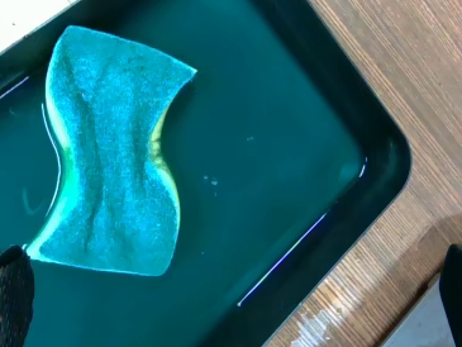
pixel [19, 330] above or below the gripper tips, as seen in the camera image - below
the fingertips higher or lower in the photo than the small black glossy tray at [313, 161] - lower
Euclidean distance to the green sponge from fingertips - 0.115 metres
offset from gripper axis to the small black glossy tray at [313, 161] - 0.049 metres right, then 0.066 metres down
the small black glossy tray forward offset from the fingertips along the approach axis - 0.155 metres
